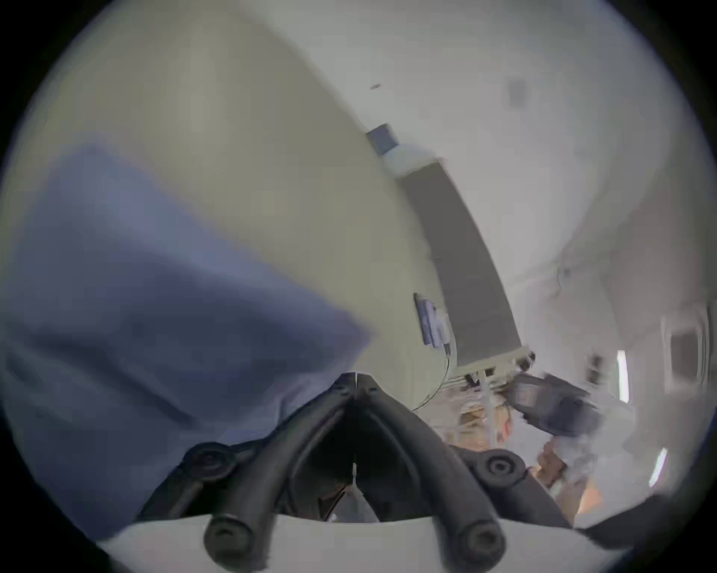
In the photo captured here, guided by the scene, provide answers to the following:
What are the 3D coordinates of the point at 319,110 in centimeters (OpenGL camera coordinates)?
(-8.4, 38.2, -34.6)

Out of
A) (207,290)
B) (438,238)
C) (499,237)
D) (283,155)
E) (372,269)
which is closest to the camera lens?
(207,290)

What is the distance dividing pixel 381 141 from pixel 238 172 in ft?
3.826

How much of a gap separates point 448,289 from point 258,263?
854mm

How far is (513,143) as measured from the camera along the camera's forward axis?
0.978 m

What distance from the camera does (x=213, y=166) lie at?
12.0 cm

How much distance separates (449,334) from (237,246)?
2.477 ft

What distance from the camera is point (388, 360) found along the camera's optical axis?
31.1 centimetres

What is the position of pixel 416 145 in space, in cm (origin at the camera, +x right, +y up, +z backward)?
(34.8, 85.4, -106.0)

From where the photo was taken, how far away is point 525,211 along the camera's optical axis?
1.677 m

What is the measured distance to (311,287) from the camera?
0.199 meters

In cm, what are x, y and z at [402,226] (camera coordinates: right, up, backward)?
(14.0, 19.8, -65.8)

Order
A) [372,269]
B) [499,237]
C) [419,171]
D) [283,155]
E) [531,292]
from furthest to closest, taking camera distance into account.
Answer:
[531,292], [499,237], [419,171], [372,269], [283,155]

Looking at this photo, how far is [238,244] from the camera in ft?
0.443

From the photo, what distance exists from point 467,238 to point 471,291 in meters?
0.254

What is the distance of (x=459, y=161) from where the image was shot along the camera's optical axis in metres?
1.180

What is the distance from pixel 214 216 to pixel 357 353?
0.664ft

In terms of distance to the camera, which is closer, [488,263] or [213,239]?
[213,239]

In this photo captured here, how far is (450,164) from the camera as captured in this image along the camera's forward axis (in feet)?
3.957

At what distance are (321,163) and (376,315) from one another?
0.247 meters

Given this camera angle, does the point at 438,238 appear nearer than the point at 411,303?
No

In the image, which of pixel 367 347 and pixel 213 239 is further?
pixel 367 347

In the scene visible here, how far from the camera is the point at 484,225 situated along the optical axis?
1885 mm
